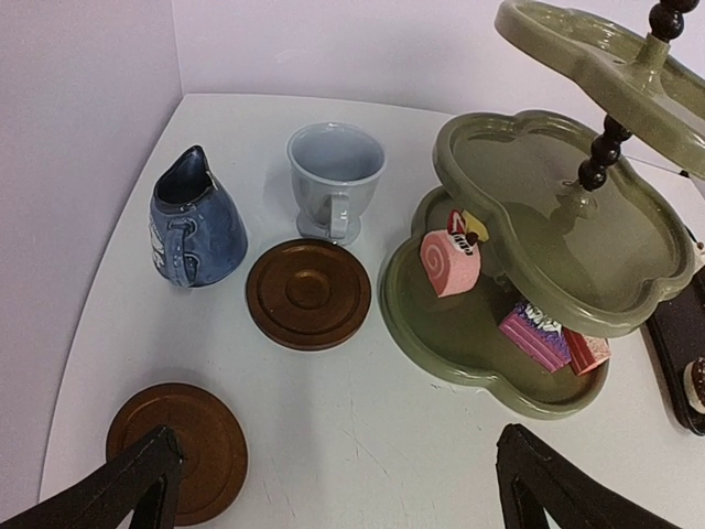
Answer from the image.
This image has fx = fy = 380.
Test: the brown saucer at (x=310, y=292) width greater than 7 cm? Yes
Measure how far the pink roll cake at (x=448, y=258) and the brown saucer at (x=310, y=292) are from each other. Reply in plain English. Close to 12.4 cm.
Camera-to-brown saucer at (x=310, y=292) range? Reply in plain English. It's roughly 32.7 cm from the lens.
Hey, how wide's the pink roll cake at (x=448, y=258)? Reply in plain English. Around 5.4 cm, I'd say.
